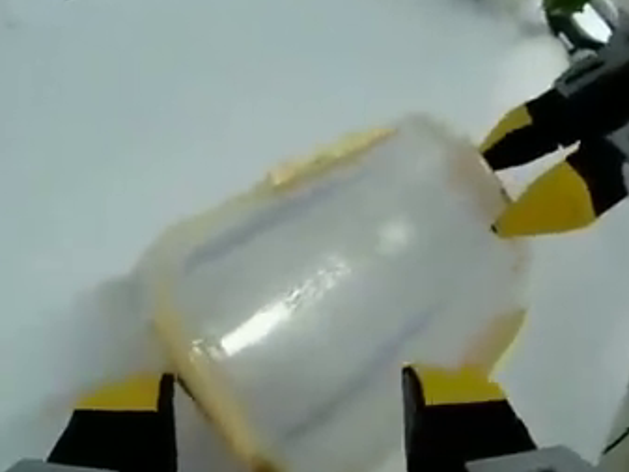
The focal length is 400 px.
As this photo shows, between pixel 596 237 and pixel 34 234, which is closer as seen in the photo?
pixel 34 234

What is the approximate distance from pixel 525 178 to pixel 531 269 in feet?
0.319

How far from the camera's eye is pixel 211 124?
0.723ft

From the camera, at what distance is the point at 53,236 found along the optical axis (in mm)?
162

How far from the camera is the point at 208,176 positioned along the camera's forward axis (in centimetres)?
20.9

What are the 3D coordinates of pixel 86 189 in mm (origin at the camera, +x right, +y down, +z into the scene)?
(-115, -21, 176)

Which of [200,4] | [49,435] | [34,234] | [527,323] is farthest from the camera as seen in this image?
[527,323]

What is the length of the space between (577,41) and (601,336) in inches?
22.75

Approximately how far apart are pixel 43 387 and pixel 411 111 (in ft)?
1.014

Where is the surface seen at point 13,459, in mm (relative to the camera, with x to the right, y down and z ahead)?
(-131, 107, 118)

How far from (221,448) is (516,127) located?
226 mm

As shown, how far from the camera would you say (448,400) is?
8.9cm

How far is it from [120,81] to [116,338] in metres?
0.148

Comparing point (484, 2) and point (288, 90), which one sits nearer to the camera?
point (288, 90)

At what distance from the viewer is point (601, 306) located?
34.5 centimetres

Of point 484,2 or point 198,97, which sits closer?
point 198,97

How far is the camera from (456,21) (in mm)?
410

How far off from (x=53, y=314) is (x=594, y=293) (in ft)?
1.515

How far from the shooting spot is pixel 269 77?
251 mm

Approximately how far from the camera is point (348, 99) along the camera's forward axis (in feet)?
0.903

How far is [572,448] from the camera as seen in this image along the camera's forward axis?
0.261m

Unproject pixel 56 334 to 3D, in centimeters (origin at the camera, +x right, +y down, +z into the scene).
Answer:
(-11.6, 4.9, 15.0)

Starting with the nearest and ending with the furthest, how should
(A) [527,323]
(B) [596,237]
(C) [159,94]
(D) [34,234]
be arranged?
(D) [34,234] < (C) [159,94] < (A) [527,323] < (B) [596,237]
